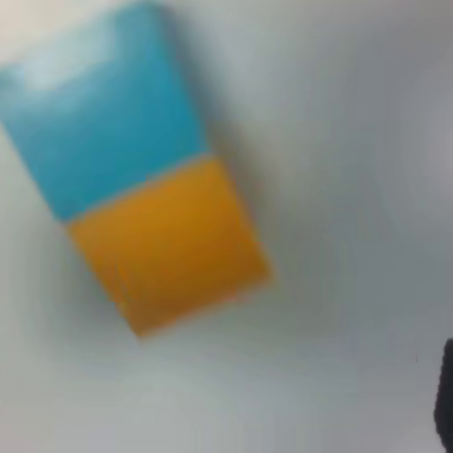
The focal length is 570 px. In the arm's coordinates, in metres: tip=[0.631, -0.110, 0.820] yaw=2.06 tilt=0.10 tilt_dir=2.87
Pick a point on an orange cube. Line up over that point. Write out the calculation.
Orange cube: at (166, 246)
Going straight down, the gripper lands at: (183, 313)
Error right in the image ≈ -0.004 m
Error up in the image ≈ 0.018 m
Image right, in the arm's axes = (cos(yaw), sin(yaw)) = (cos(2.06), sin(2.06)) = (-0.470, 0.883)
Image up, in the arm's axes = (-sin(yaw), cos(yaw)) = (-0.883, -0.470)
Move = error right × image right + error up × image up = -0.004 × (-0.470, 0.883) + 0.018 × (-0.883, -0.470) = (-0.014, -0.012) m
Target = tip + move = (0.631, -0.110) + (-0.014, -0.012) = (0.617, -0.122) m
Distance to move = √((-0.014)² + (-0.012)²) = 0.018 m
Lined up before moving (within 0.02 m)? 0.018 < 0.02, so yes
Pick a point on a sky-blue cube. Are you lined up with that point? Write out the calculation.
Sky-blue cube: at (100, 123)
Going straight down, the gripper lands at: (183, 313)
Error right in the image ≈ -0.018 m
Error up in the image ≈ 0.048 m
Image right, in the arm's axes = (cos(yaw), sin(yaw)) = (cos(2.06), sin(2.06)) = (-0.470, 0.883)
Image up, in the arm's axes = (-sin(yaw), cos(yaw)) = (-0.883, -0.470)
Move = error right × image right + error up × image up = -0.018 × (-0.470, 0.883) + 0.048 × (-0.883, -0.470) = (-0.034, -0.038) m
Target = tip + move = (0.631, -0.110) + (-0.034, -0.038) = (0.597, -0.148) m
Distance to move = √((-0.034)² + (-0.038)²) = 0.051 m
Lined up (within 0.02 m)? 0.051 ≥ 0.02, so no
